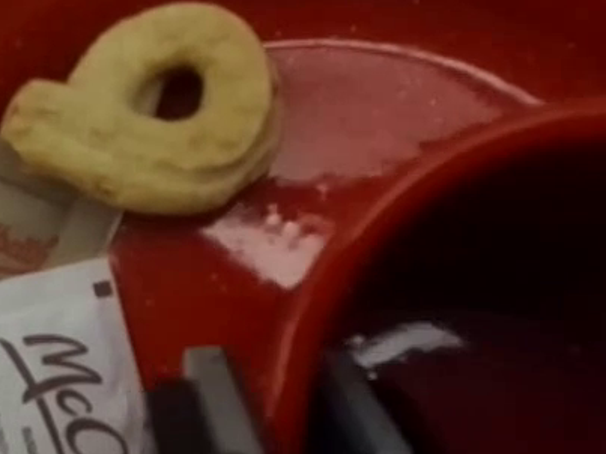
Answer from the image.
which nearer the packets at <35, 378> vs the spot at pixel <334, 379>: The spot at pixel <334, 379>
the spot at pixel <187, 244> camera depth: 228 mm
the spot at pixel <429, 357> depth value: 231 mm
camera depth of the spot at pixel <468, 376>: 230 mm
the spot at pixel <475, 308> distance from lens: 231 mm
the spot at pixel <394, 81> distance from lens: 239 mm
